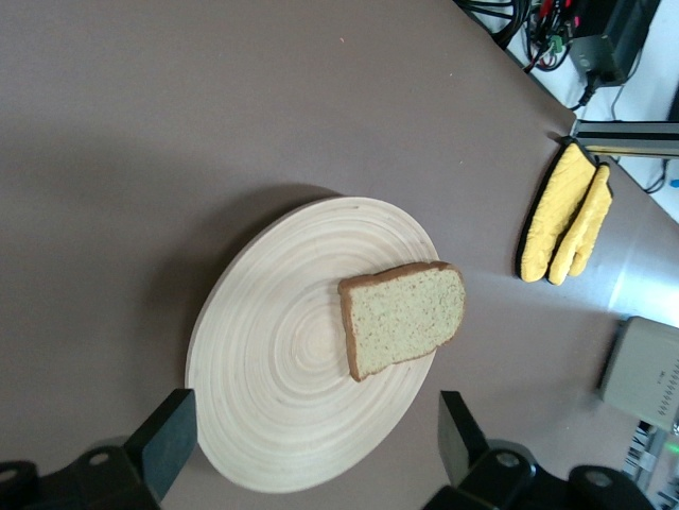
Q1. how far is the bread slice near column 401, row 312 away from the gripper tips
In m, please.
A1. About 0.290 m.

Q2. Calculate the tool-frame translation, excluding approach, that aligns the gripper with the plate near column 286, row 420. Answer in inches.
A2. 1.9 in to the left; 4.9 in down.

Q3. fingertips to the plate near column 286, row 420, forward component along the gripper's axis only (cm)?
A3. About 24.5 cm.

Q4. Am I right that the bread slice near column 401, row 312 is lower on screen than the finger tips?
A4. No.

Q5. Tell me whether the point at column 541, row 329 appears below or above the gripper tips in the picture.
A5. Above.

